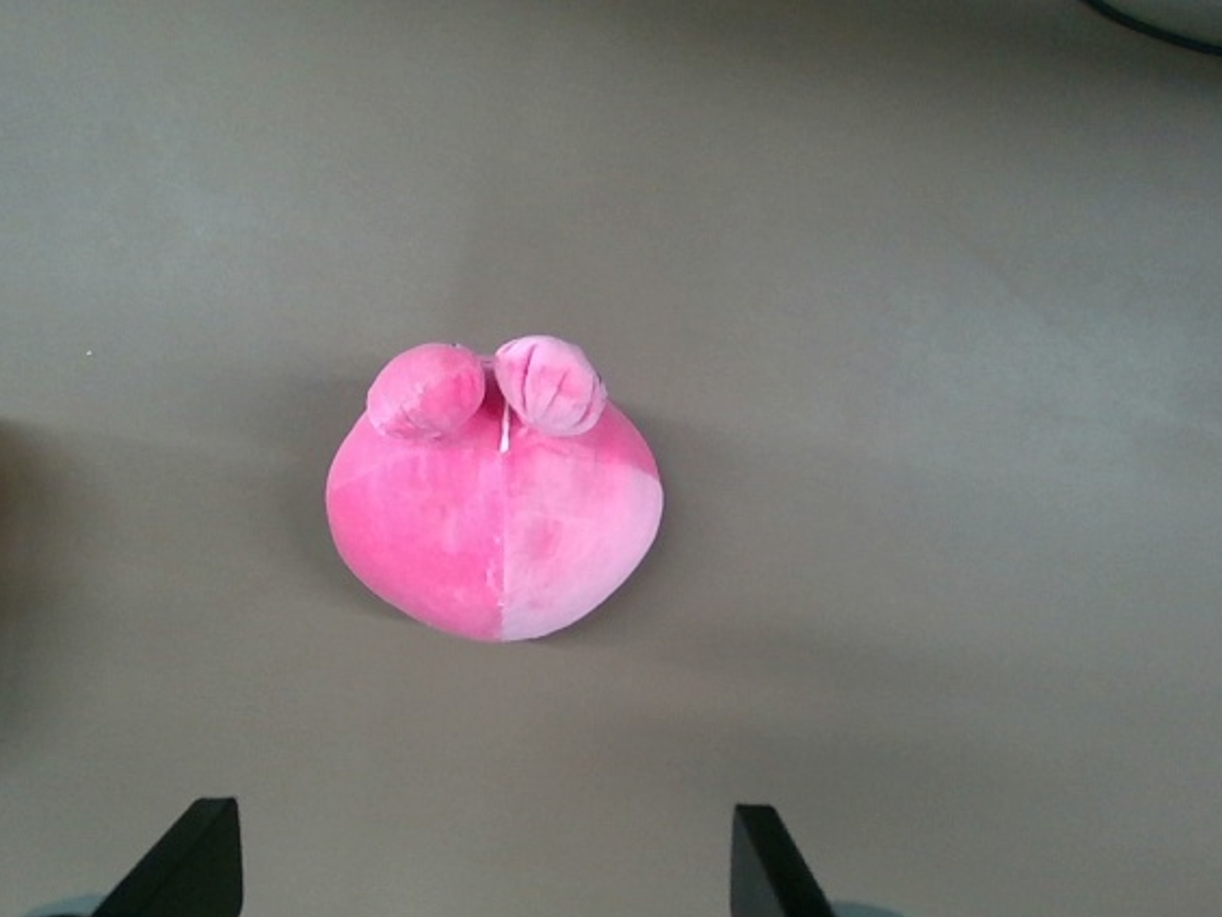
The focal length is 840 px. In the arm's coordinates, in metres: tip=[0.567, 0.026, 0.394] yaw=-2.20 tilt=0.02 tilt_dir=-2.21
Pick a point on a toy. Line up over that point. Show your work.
Toy: at (494, 494)
Going straight down, the gripper lands at: (513, 577)
Offset right in the picture ≈ -0.010 m
Offset up in the picture ≈ 0.044 m
Picture right, in the arm's axes = (cos(yaw), sin(yaw)) = (cos(-2.20), sin(-2.20)) = (-0.589, -0.808)
Picture up, in the arm's axes = (-sin(yaw), cos(yaw)) = (0.808, -0.589)
Move = offset right · picture right + offset up · picture up = -0.010 · (-0.589, -0.808) + 0.044 · (0.808, -0.589) = (0.041, -0.018) m
Target = tip + move = (0.567, 0.026) + (0.041, -0.018) = (0.608, 0.008) m
Length of the move = √(0.041² + (-0.018)²) = 0.045 m
Lined up already (within 0.02 m)? 0.045 ≥ 0.02, so no
